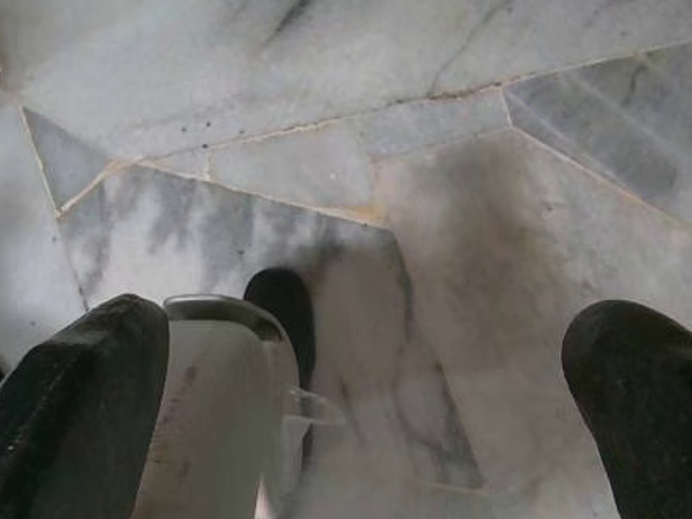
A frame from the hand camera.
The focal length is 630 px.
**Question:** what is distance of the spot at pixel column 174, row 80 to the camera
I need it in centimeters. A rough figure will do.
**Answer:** Roughly 63 cm.

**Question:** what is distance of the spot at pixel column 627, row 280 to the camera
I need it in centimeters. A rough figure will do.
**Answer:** Roughly 63 cm.

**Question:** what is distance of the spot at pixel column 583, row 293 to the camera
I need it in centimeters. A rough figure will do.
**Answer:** Roughly 63 cm.

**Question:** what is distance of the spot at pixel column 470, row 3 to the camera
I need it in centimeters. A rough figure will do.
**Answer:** Roughly 63 cm.

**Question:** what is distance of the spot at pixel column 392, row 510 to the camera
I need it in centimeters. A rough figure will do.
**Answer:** Roughly 62 cm.

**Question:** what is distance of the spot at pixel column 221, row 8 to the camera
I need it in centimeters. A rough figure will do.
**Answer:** Roughly 63 cm.

